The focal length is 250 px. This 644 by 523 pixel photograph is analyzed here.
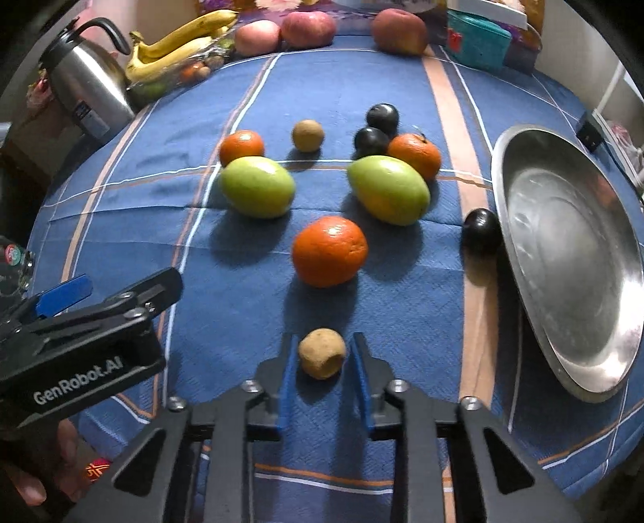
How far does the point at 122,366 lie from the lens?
0.07m

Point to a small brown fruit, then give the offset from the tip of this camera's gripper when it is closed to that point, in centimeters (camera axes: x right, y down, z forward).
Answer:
(322, 353), offset (0.0, 0.0, -1.6)

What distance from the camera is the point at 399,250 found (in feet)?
0.48

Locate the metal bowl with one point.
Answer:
(572, 362)

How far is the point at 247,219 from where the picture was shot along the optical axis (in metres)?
0.17

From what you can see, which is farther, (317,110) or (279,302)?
(317,110)

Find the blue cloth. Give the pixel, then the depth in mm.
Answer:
(342, 81), 201 mm

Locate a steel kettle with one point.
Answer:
(87, 85)

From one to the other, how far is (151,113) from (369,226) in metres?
0.39

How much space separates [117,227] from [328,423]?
0.26 meters

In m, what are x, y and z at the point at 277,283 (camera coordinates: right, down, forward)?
(-0.027, 0.004, 0.150)

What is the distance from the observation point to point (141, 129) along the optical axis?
24.2cm

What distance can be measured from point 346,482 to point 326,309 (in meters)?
0.11

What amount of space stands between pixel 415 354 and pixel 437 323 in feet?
0.07

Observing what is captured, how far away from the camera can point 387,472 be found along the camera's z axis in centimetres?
10.7

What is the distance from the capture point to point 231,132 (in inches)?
7.76

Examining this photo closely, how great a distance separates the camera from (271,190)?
0.451 ft

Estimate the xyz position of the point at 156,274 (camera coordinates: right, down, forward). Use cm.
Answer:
(-8.1, -0.1, 10.3)

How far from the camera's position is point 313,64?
0.22m

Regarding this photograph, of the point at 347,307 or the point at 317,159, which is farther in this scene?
the point at 317,159

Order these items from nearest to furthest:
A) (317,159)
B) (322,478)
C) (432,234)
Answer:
1. (322,478)
2. (432,234)
3. (317,159)
